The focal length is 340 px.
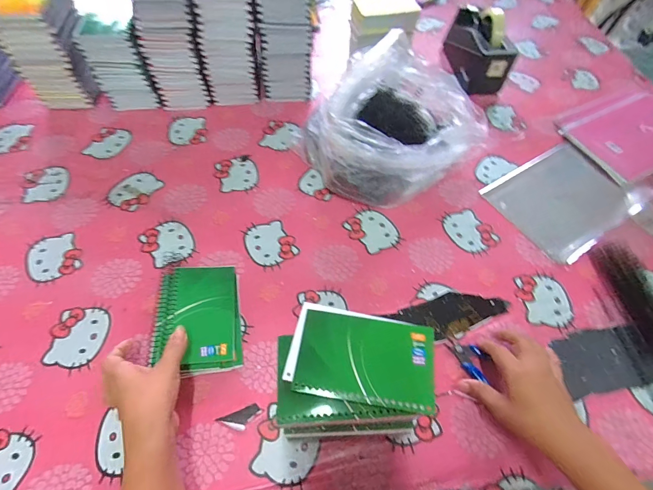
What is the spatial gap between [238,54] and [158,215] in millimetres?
323

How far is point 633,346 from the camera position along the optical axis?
447 millimetres

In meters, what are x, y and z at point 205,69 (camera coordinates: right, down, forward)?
(-0.226, -0.327, 0.628)

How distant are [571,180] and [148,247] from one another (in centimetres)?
72.0

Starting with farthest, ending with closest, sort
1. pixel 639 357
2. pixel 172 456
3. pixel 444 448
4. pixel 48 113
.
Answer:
pixel 48 113, pixel 639 357, pixel 444 448, pixel 172 456

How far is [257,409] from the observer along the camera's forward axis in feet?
1.316

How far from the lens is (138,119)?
0.668 m

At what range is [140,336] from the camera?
439 mm

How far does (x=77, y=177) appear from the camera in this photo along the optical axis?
58.9 centimetres

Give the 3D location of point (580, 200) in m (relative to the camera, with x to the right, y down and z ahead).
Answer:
(0.430, -0.075, 0.571)

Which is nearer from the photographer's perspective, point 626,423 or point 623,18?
point 626,423

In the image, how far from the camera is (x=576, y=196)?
1.900ft

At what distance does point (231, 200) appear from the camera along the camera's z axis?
57.0cm

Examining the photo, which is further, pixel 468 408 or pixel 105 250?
pixel 105 250

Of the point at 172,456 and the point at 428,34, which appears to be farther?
the point at 428,34

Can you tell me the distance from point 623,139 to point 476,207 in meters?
0.347

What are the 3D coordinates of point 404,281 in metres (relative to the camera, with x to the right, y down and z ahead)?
(0.115, 0.054, 0.496)

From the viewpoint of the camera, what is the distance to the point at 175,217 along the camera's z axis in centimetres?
54.9

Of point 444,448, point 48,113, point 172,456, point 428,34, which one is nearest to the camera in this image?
point 172,456

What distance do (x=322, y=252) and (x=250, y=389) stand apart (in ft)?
0.697

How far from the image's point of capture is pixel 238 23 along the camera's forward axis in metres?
0.567

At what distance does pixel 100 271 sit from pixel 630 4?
1746 millimetres

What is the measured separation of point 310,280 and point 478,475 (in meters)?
0.304
